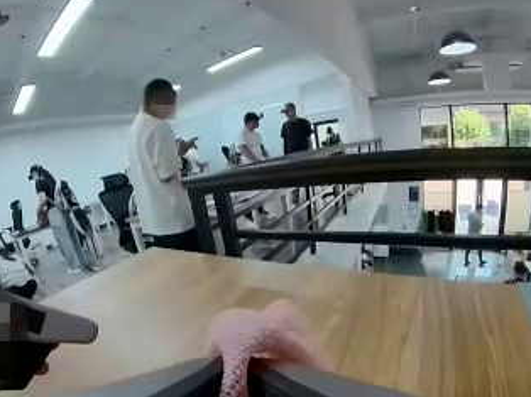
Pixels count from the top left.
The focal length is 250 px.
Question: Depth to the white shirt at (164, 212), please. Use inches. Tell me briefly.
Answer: The distance between the lens and the white shirt at (164, 212) is 55.2 inches.

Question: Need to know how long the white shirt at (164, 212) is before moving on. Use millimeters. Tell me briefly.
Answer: Measured along its longest side, the white shirt at (164, 212) is about 707 millimeters.

